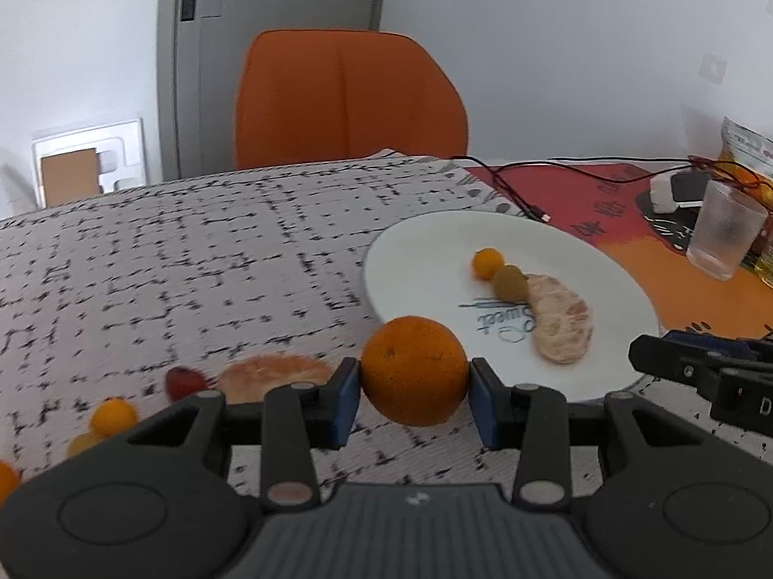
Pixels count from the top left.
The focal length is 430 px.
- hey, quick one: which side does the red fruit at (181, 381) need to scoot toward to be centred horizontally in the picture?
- Right
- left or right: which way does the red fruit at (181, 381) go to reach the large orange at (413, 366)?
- Right
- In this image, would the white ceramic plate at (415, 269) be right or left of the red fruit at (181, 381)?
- Right
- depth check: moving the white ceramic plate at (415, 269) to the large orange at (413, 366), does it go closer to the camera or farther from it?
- Closer
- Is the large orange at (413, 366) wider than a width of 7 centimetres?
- No
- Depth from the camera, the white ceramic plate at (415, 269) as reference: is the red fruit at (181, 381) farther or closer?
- Closer
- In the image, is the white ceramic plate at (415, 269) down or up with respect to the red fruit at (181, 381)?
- Up
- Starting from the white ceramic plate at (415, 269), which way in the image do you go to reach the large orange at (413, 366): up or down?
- Down
